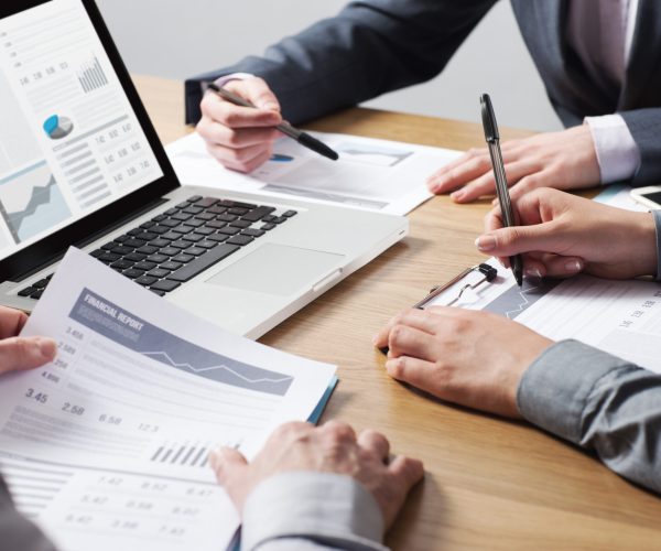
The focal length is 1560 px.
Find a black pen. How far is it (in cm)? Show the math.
Pixel: (499, 175)
Opposite edges: (484, 94), (519, 285)
Size in pixels = √((519 − 484)² + (285 − 94)²) = 194 px
Actual size ≈ 16.1 cm
Depth = focal length × actual size ÷ size in pixels = 1560 × 16.1 ÷ 194 = 129.5 cm
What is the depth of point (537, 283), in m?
1.273
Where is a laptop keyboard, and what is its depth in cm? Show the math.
Pixel: (182, 241)
Opposite edges: (19, 294), (294, 211)
Size in pixels = √((294 − 19)² + (294 − 211)²) = 287 px
Actual size ≈ 24.6 cm
Depth = focal length × actual size ÷ size in pixels = 1560 × 24.6 ÷ 287 = 133.7 cm
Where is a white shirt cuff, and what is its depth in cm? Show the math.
Pixel: (614, 148)
Opposite edges: (604, 115), (625, 180)
Size in pixels = √((625 − 604)² + (180 − 115)²) = 68 px
Actual size ≈ 6.4 cm
Depth = focal length × actual size ÷ size in pixels = 1560 × 6.4 ÷ 68 = 146.8 cm
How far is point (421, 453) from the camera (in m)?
1.075
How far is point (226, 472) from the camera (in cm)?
102.9
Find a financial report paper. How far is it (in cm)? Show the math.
Pixel: (324, 176)
Opposite edges: (172, 163), (456, 157)
Size in pixels = √((456 − 172)² + (163 − 157)²) = 284 px
Actual size ≈ 28.0 cm
Depth = focal length × actual size ÷ size in pixels = 1560 × 28.0 ÷ 284 = 153.8 cm
